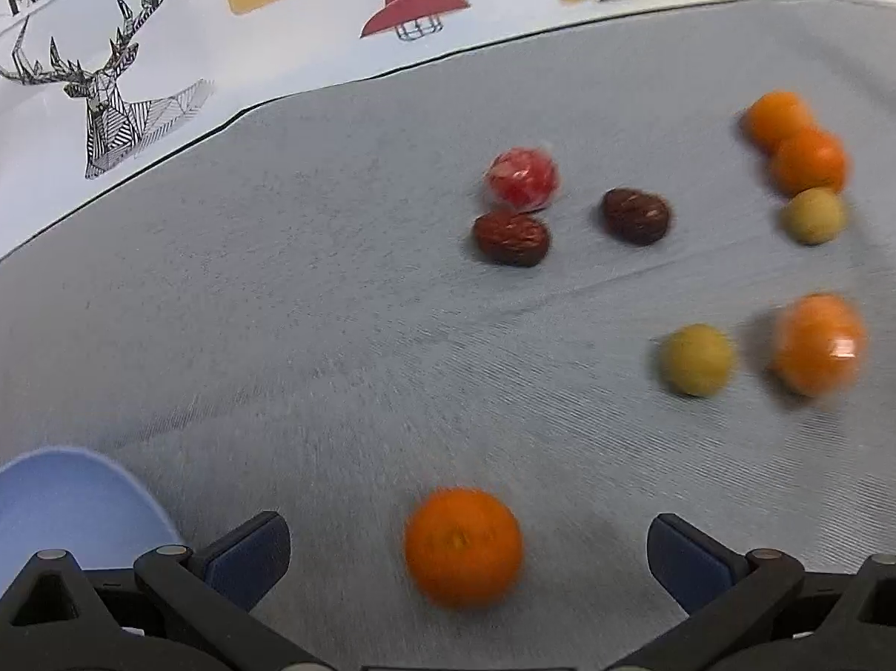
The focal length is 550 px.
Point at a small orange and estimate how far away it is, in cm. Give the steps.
Position in the image: (464, 546)
Edges: (403, 550), (522, 544)
Size in the image = sqrt((522 - 403)^2 + (550 - 544)^2) = 119 px
Real size: about 3.6 cm
Distance = focal length * real size / size in the image = 550 * 3.6 / 119 = 16.6 cm
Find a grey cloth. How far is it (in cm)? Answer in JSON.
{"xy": [339, 334], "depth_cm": 22.4}
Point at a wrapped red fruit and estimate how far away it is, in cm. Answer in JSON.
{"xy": [522, 180], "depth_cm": 22.3}
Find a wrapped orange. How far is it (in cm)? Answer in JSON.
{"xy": [819, 344], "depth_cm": 16.5}
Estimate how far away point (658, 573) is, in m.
0.13
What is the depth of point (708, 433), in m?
0.18
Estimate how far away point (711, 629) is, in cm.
6.9
